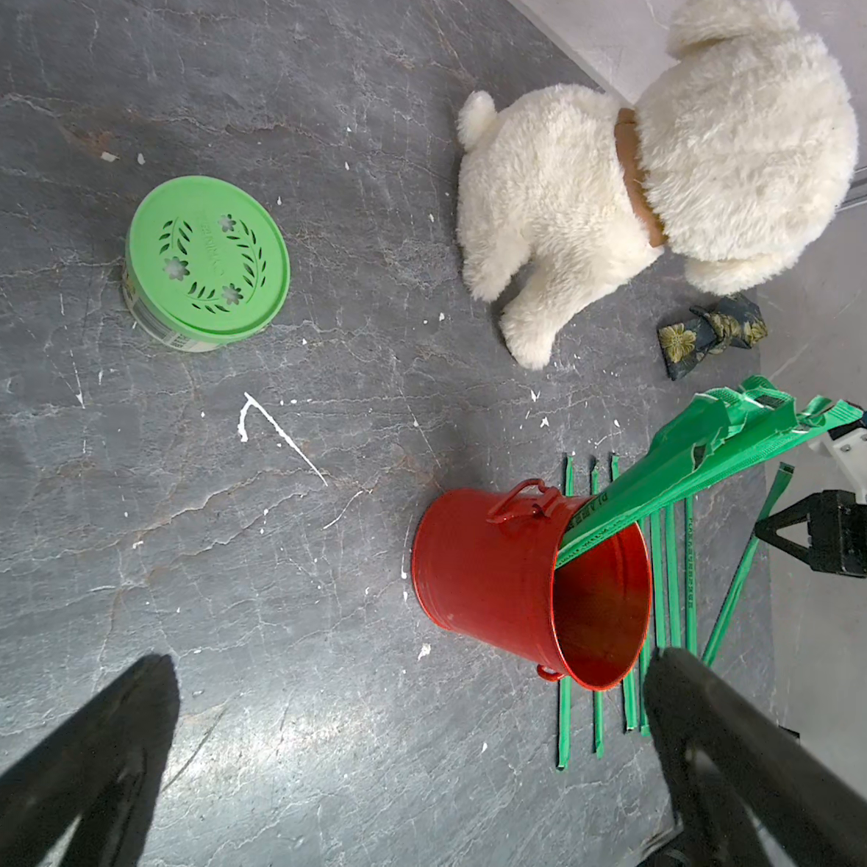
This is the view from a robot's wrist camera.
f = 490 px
In a mirrored, selfie-style preview of this shot, which way from the green-lidded jar is the fluffy white plush dog: left or right?
Answer: left
With zero at the image's left edge, would a horizontal ruler reading at the fluffy white plush dog exceed one at the green-lidded jar?
Answer: yes
